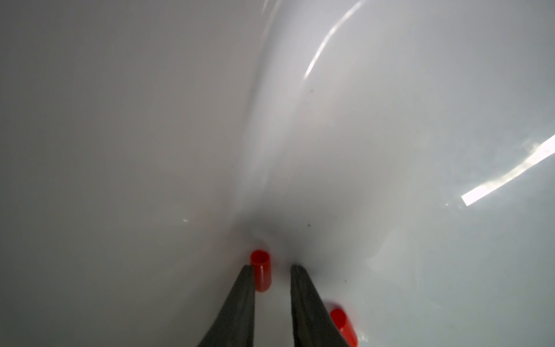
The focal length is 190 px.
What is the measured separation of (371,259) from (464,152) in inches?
1.74

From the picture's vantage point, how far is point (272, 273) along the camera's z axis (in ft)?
0.318

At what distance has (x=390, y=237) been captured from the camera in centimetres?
6.6

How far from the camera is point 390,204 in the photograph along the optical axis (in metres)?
0.061

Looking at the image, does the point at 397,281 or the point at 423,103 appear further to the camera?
the point at 397,281

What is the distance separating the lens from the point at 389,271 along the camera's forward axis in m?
0.072

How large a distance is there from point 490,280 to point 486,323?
0.062ft

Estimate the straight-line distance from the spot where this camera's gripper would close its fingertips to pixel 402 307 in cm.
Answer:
5.4

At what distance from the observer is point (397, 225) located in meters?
0.063

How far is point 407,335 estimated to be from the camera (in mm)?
81

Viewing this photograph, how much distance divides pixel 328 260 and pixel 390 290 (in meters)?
0.025

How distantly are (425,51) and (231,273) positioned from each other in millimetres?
117

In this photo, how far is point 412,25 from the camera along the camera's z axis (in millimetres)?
42

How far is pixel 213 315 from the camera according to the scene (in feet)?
0.402

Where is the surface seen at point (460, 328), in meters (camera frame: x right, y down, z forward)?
(0.067, 0.054, 0.070)

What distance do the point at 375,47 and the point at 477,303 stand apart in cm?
8.3

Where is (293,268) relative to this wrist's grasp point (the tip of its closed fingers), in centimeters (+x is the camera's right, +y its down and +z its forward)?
(0.8, -0.8, -0.6)

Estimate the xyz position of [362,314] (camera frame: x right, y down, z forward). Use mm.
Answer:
(39, 61, 87)

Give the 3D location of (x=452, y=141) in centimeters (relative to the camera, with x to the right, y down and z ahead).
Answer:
(4.5, -0.6, 4.9)

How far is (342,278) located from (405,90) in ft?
0.230

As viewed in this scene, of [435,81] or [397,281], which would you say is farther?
[397,281]

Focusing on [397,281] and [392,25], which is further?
[397,281]

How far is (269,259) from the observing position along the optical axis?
91 millimetres
